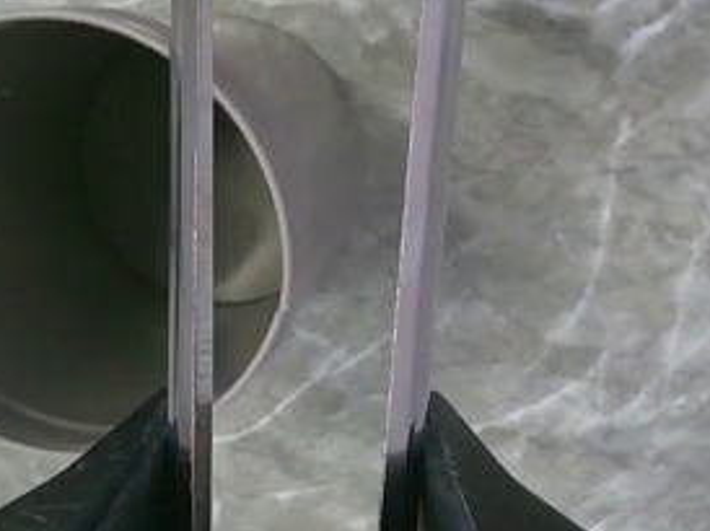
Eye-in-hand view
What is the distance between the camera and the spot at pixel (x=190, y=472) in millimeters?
127 mm
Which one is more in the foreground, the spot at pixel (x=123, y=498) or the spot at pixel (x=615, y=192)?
The spot at pixel (x=123, y=498)
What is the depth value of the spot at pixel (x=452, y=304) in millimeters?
380 mm
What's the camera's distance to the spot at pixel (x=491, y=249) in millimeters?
373 mm
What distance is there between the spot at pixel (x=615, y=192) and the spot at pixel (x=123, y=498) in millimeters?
293 mm
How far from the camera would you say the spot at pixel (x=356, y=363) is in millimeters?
389 mm
